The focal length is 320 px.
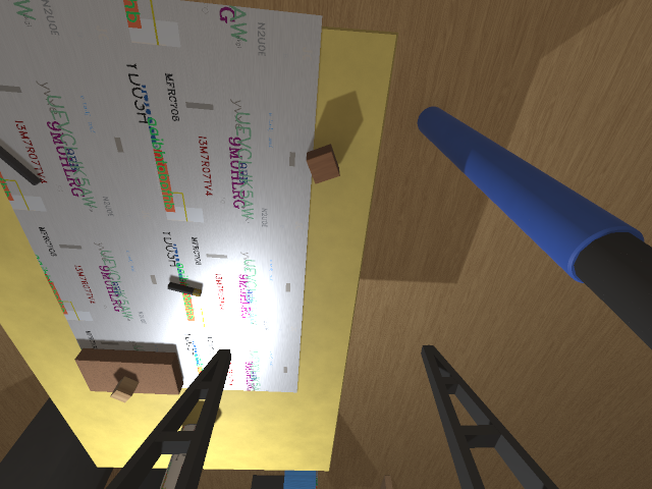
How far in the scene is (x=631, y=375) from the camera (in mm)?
1839

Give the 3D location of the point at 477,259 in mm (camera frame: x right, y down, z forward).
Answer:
(647, 63, 1383)

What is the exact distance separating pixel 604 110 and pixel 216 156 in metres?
1.299

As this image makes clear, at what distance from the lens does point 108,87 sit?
1.040 feet

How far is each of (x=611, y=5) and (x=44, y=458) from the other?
241.0cm

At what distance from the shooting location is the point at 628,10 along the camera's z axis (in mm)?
917

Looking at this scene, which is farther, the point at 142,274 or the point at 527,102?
the point at 527,102

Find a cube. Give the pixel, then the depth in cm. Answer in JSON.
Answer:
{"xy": [124, 389], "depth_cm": 51.3}

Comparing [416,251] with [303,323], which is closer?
[303,323]

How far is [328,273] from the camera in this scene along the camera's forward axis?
448mm

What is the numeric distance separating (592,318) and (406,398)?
105.5cm

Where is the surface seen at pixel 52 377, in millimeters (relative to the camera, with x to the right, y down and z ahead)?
(-478, 232, 565)

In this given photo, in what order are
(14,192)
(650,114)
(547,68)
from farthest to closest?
(650,114), (547,68), (14,192)

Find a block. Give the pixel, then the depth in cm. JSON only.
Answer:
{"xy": [323, 164], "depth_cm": 33.3}

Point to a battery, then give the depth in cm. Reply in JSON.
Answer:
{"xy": [184, 289], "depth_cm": 44.6}

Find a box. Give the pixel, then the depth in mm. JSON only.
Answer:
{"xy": [131, 366], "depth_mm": 512}

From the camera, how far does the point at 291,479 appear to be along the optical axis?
1394 mm

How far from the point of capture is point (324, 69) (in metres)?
0.313

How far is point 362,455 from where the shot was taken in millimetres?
2314

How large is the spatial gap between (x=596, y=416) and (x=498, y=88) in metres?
2.241

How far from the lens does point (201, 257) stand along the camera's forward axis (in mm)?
428
